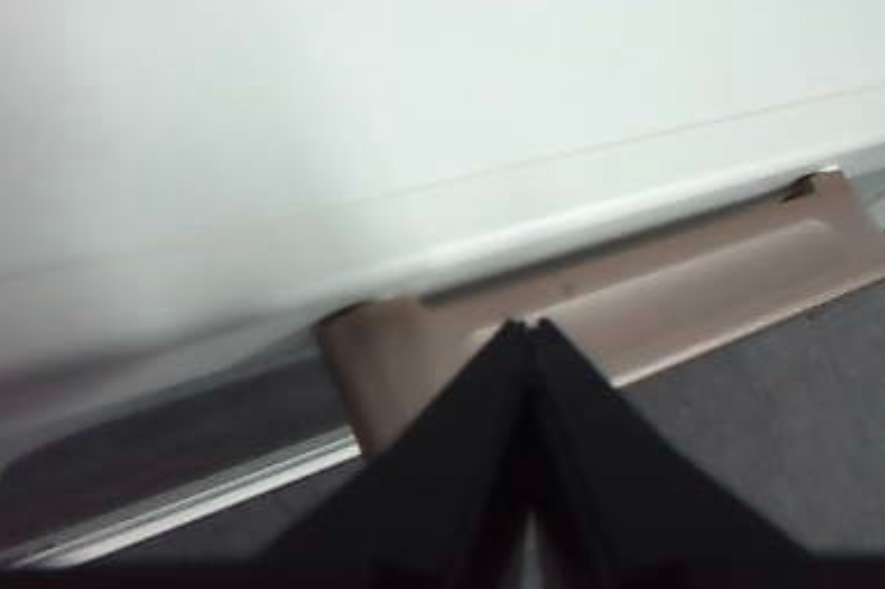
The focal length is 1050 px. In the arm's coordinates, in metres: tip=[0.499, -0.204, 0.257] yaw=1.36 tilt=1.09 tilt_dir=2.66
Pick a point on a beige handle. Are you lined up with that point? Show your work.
Beige handle: at (649, 291)
Where the gripper would land if lowered vertically: (431, 484)
Error right in the picture ≈ 0.048 m
Error up in the picture ≈ 0.049 m
Picture right, in the arm's axes = (cos(yaw), sin(yaw)) = (cos(1.36), sin(1.36)) = (0.209, 0.978)
Picture up, in the arm's axes = (-sin(yaw), cos(yaw)) = (-0.978, 0.209)
Move = error right × picture right + error up × picture up = 0.048 × (0.209, 0.978) + 0.049 × (-0.978, 0.209) = (-0.038, 0.057) m
New position = tip + move = (0.499, -0.204) + (-0.038, 0.057) = (0.461, -0.147) m
Length of the move = √((-0.038)² + 0.057²) = 0.069 m
Lined up (within 0.02 m)? 0.069 ≥ 0.02, so no
